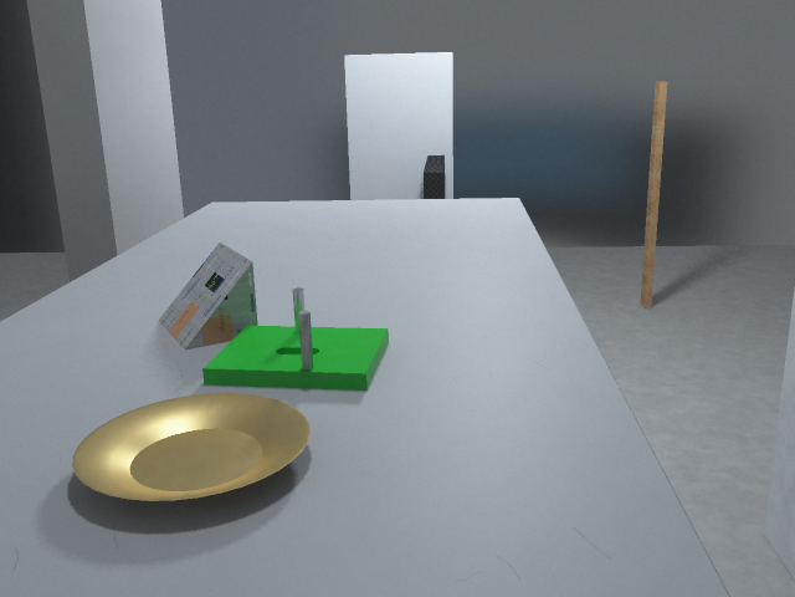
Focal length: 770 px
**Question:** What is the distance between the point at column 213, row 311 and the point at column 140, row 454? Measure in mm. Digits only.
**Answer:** 260

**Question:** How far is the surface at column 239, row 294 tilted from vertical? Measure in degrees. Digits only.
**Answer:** 1

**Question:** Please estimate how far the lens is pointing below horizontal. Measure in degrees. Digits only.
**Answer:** 17

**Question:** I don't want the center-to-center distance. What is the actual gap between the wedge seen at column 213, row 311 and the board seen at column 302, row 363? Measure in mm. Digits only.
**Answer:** 5

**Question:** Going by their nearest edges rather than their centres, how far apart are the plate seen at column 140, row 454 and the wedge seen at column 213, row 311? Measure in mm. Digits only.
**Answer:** 173

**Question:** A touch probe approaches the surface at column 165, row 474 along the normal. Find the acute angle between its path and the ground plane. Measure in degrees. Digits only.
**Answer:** 90

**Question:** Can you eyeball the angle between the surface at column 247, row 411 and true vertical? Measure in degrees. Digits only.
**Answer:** 67

